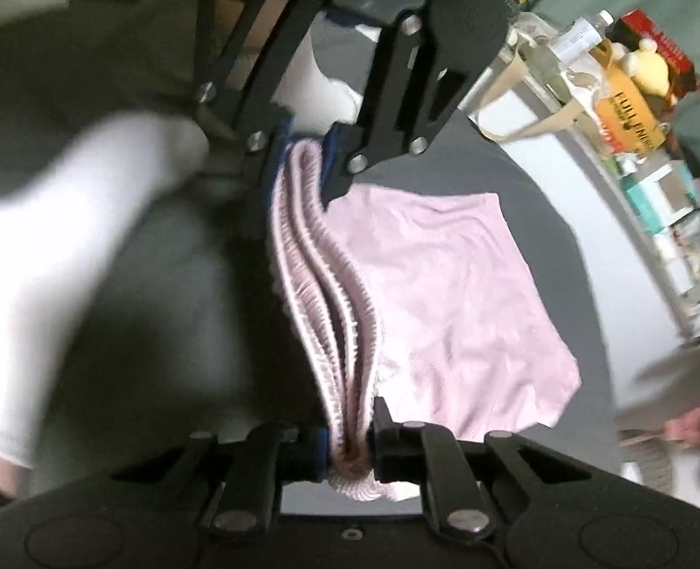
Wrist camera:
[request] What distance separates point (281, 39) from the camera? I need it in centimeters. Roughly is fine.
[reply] 9
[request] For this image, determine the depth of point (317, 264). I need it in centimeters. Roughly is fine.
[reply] 12
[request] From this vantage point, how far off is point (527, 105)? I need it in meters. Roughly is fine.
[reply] 0.64
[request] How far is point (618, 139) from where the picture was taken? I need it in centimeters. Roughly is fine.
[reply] 88
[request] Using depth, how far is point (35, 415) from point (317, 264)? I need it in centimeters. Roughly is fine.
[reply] 15
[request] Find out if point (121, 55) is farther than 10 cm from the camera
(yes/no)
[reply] yes
